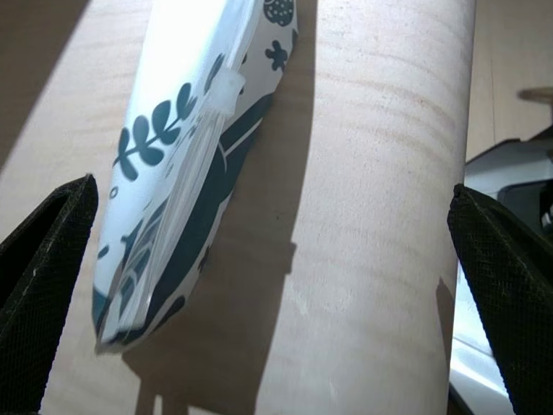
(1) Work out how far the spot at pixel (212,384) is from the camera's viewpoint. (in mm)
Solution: About 160 millimetres from the camera.
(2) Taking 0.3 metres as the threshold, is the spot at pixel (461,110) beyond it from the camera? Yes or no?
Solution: No.
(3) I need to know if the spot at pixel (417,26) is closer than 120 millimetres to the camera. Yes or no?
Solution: No.
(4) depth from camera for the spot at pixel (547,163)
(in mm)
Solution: The spot at pixel (547,163) sits about 732 millimetres away.
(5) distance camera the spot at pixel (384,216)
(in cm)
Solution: About 17.9 centimetres.
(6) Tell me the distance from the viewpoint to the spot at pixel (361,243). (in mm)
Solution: Depth: 175 millimetres.
